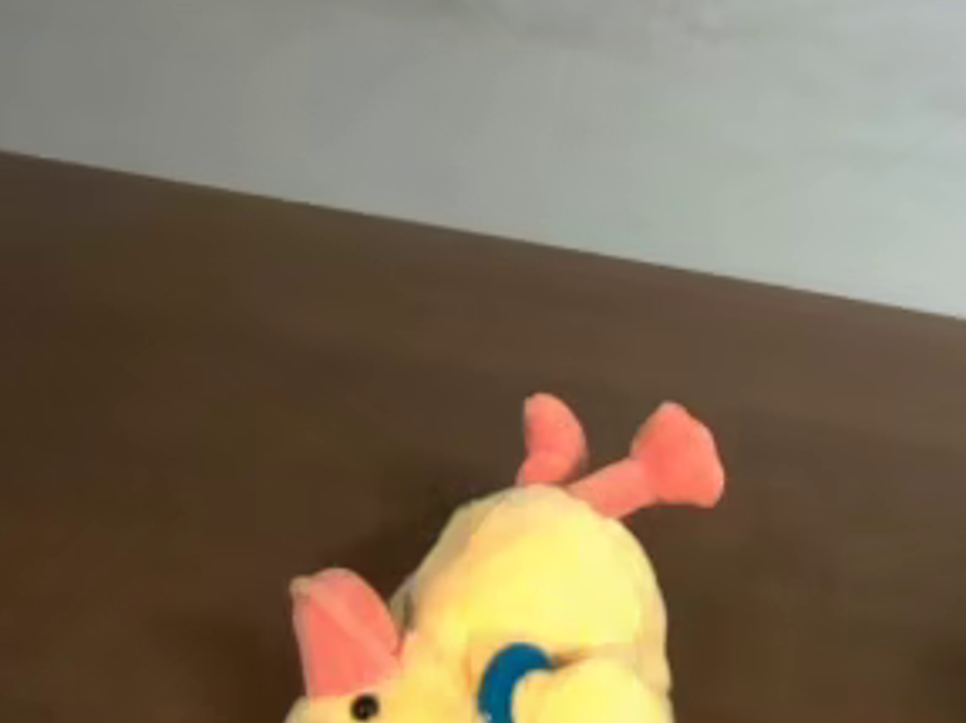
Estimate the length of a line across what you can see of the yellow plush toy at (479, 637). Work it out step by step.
Actual size ≈ 9.5 cm
Opposite edges: (294, 615), (664, 660)
Size in pixels = √((664 − 294)² + (660 − 615)²) = 373 px
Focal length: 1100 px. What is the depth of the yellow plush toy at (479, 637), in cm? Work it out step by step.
Distance from the camera = focal length × actual size ÷ size in pixels = 1100 × 9.5 ÷ 373 = 28.0 cm
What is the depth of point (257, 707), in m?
0.304
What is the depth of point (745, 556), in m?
0.399
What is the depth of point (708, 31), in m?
0.551
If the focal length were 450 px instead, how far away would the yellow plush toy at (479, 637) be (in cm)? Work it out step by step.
Distance from the camera = focal length × actual size ÷ size in pixels = 450 × 9.5 ÷ 373 = 11.5 cm
